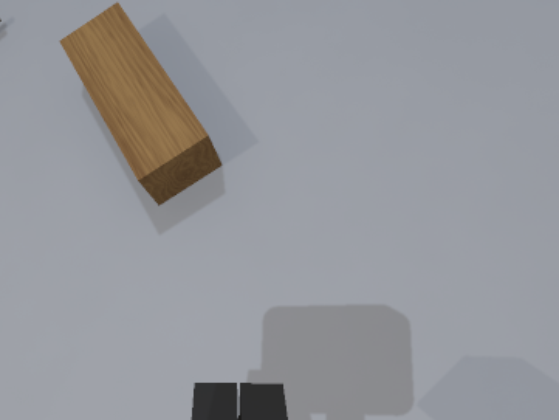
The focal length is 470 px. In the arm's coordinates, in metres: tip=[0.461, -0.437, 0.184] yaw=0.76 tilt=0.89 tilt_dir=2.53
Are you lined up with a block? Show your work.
Block: at (140, 106)
Spot straight below the gripper: (279, 416)
Error right in the image ≈ -0.064 m
Error up in the image ≈ 0.155 m
Image right, in the arm's axes = (cos(yaw), sin(yaw)) = (cos(0.76), sin(0.76)) = (0.725, 0.689)
Image up, in the arm's axes = (-sin(yaw), cos(yaw)) = (-0.689, 0.725)
Move = error right · image right + error up · image up = -0.064 · (0.725, 0.689) + 0.155 · (-0.689, 0.725) = (-0.153, 0.068) m
New position = tip + move = (0.461, -0.437) + (-0.153, 0.068) = (0.308, -0.369) m
Length of the move = √((-0.153)² + 0.068²) = 0.167 m
Lined up (within 0.02 m)? 0.167 ≥ 0.02, so no
